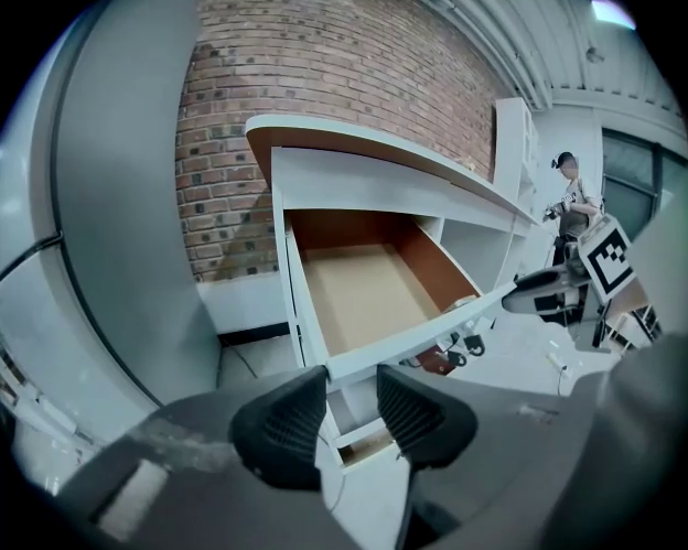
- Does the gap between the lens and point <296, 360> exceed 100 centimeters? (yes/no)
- No
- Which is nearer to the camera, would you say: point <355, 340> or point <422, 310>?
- Point <355, 340>
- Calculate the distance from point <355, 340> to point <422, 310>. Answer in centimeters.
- 14.6 centimeters
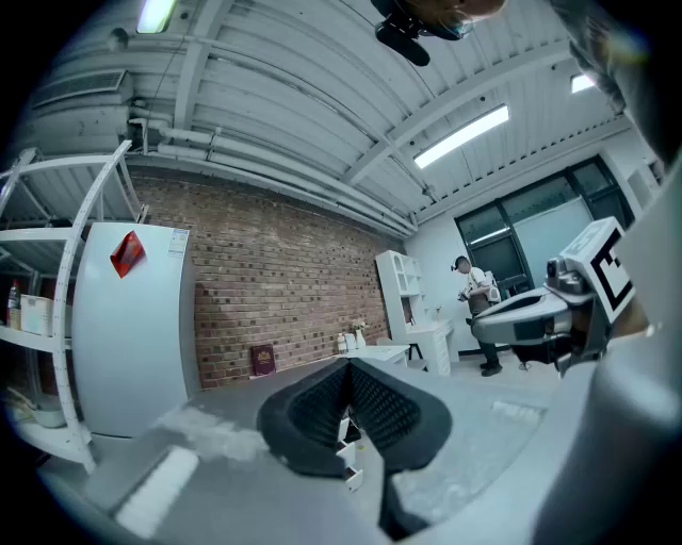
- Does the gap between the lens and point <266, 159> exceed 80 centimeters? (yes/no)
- Yes
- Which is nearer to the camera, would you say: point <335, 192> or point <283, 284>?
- Point <283, 284>
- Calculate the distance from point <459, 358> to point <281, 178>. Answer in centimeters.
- 343.8 centimeters
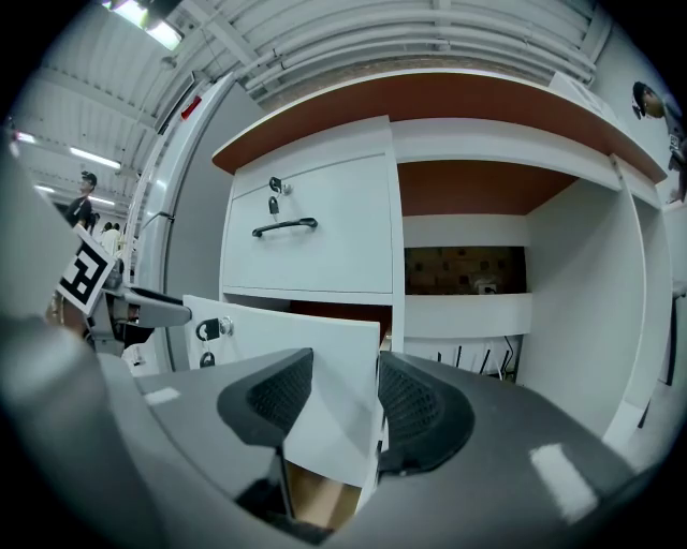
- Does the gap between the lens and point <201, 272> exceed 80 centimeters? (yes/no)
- No
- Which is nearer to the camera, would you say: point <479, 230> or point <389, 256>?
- Point <389, 256>
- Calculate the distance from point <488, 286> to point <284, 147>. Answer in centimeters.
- 83.4 centimeters
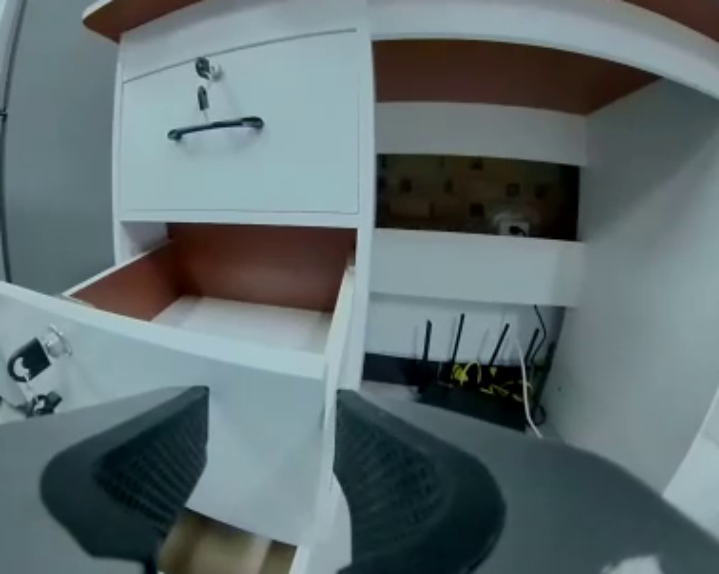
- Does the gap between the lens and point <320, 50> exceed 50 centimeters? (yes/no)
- No
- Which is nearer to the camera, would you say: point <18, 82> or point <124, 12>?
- Point <124, 12>
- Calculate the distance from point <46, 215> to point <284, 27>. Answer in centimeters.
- 62.4 centimeters
